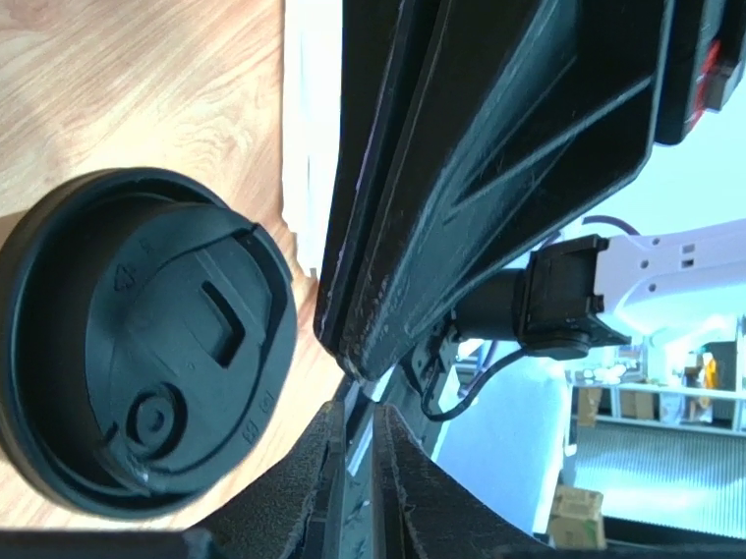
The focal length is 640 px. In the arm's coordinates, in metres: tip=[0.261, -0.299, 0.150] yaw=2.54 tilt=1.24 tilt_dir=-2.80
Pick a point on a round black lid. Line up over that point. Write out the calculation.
Round black lid: at (137, 327)
Going straight down, the gripper lands at: (238, 410)
Offset right in the image ≈ -0.034 m
Offset up in the image ≈ 0.021 m
Image right, in the arm's axes = (cos(yaw), sin(yaw)) = (cos(2.54), sin(2.54)) = (-0.824, 0.566)
Image up, in the arm's axes = (-sin(yaw), cos(yaw)) = (-0.566, -0.824)
Move = offset right × image right + offset up × image up = -0.034 × (-0.824, 0.566) + 0.021 × (-0.566, -0.824) = (0.016, -0.037) m
Target = tip + move = (0.261, -0.299) + (0.016, -0.037) = (0.277, -0.336) m
Distance to move = √(0.016² + (-0.037)²) = 0.040 m
Lined up before the move (within 0.02 m)? 0.040 ≥ 0.02, so no
